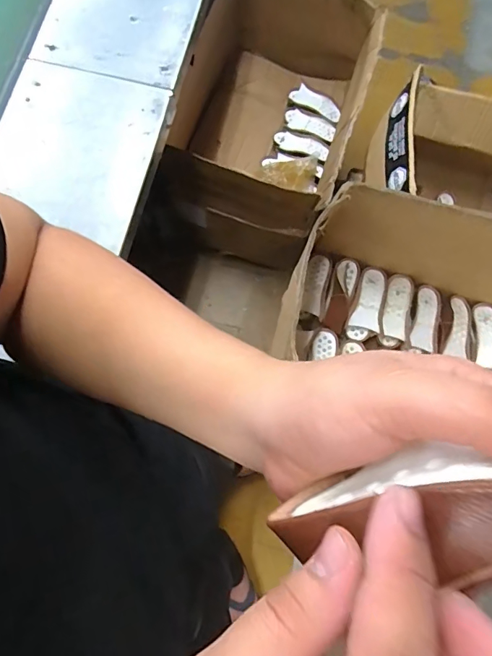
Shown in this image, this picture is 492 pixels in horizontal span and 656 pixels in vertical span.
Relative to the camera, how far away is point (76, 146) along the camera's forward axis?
66.7cm

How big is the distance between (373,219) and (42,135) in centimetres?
60.6

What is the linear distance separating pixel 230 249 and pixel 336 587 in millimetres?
1302

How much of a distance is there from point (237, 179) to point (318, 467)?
88.8cm

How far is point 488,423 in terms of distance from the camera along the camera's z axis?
0.501ft

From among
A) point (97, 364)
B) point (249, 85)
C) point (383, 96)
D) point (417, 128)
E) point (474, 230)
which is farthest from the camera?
point (383, 96)

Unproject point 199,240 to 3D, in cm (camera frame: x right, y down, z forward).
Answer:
(-15.5, -28.6, 141.8)

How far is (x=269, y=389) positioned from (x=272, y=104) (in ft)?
4.673

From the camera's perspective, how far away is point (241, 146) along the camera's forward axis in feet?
4.847

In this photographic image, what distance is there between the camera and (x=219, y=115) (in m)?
1.340

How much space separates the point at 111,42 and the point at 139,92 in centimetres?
11.1

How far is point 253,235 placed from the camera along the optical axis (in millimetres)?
1332

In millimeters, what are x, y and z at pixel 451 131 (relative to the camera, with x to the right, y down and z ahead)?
(502, -483, 1062)

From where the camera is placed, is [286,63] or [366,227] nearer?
[366,227]

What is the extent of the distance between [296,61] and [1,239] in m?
1.536

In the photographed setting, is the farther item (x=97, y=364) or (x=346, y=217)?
(x=346, y=217)

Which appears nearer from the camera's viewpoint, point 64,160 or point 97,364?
point 97,364

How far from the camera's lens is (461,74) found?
1784 mm

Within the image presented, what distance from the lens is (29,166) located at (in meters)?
0.665

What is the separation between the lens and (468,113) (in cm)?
103.3

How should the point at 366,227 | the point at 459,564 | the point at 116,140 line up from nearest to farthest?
the point at 459,564, the point at 116,140, the point at 366,227

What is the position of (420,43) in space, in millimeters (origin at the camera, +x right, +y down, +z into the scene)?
(710, -1156, 1737)

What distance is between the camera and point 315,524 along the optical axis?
6.49 inches
